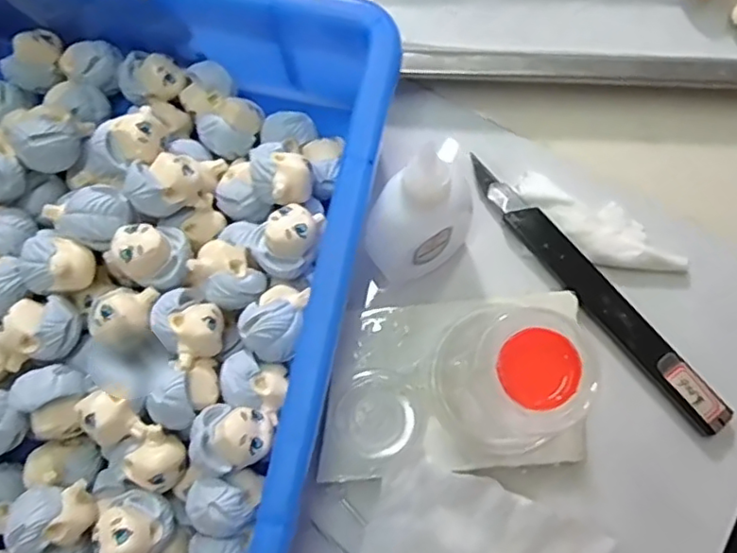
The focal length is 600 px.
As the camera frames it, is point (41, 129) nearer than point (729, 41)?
Yes

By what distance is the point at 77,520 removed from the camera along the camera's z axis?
0.702ft

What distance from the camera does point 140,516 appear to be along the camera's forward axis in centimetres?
20.5

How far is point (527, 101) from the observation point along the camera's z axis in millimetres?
284

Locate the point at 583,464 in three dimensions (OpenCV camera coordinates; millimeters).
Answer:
(87, 76, 241)

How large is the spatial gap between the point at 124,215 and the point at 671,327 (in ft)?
0.740

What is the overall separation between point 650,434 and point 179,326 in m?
0.194

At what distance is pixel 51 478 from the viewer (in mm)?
218

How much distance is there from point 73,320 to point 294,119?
0.116m

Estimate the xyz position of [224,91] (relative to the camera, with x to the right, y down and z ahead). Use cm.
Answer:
(-6.2, -8.0, 26.3)

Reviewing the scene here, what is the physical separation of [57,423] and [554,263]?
0.202 meters

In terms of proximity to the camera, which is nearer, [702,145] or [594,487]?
[594,487]

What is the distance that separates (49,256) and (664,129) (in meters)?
0.267

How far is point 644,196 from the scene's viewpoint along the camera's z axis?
0.875 feet

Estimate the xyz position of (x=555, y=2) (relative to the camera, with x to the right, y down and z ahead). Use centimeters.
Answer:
(9.1, -13.3, 29.2)

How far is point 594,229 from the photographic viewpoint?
26.1 cm

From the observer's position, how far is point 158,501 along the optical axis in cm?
21.3

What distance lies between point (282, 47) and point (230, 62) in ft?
0.101

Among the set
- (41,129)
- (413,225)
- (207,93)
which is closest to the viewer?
(413,225)

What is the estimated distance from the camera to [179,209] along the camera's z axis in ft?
0.789

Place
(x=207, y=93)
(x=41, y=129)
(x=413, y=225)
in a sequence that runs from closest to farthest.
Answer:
(x=413, y=225)
(x=41, y=129)
(x=207, y=93)

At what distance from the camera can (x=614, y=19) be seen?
0.291 meters

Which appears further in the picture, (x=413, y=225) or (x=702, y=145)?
(x=702, y=145)
